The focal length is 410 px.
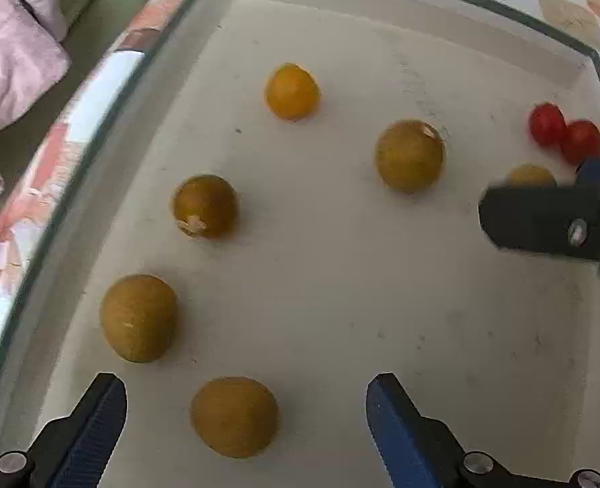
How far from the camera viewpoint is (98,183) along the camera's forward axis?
0.14 metres

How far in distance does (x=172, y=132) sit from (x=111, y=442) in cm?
12.8

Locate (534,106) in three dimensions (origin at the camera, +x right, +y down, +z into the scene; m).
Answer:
(0.127, -0.074, 0.188)

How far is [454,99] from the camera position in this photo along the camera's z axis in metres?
0.18

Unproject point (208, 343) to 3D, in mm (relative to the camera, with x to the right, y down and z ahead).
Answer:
(-30, 33, 134)

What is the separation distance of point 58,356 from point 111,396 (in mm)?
55

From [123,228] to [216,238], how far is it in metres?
0.04

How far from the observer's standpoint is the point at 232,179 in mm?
159

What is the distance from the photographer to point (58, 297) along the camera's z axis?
0.407ft

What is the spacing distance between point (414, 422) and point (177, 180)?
124mm

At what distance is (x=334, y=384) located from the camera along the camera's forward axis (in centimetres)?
13.0

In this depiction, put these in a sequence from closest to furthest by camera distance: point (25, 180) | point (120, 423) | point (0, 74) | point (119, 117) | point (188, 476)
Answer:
point (120, 423) < point (188, 476) < point (119, 117) < point (25, 180) < point (0, 74)

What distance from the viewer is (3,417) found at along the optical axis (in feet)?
0.33

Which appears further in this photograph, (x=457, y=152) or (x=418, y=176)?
(x=457, y=152)

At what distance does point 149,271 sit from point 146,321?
3.2 centimetres

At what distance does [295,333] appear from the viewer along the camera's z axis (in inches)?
5.38

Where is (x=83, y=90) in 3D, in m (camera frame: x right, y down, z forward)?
(-0.108, -0.081, 0.181)

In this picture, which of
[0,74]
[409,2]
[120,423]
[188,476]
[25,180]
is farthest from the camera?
[0,74]

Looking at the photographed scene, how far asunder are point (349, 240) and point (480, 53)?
0.14m

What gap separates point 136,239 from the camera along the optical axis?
0.15 metres

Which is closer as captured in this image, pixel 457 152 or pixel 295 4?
pixel 457 152

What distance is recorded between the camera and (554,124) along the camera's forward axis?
16.4 cm
